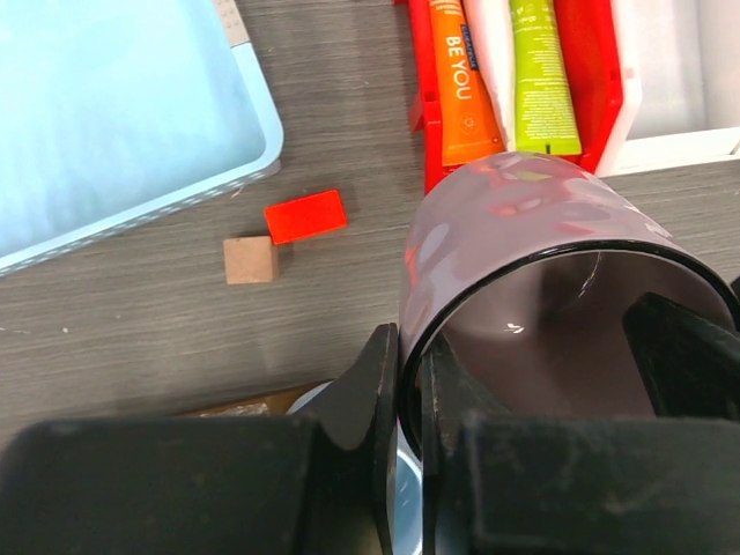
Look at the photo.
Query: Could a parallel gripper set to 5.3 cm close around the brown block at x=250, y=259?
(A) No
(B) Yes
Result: (B)
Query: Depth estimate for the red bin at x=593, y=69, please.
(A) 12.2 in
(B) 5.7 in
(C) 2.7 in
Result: (A)
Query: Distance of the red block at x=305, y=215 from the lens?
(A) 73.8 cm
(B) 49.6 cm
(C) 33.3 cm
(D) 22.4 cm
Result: (C)
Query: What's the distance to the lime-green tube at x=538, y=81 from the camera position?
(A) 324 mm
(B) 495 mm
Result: (A)
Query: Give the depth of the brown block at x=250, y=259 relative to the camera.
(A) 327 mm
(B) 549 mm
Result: (A)
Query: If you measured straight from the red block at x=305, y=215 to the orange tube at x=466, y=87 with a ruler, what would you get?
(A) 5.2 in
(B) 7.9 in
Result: (A)
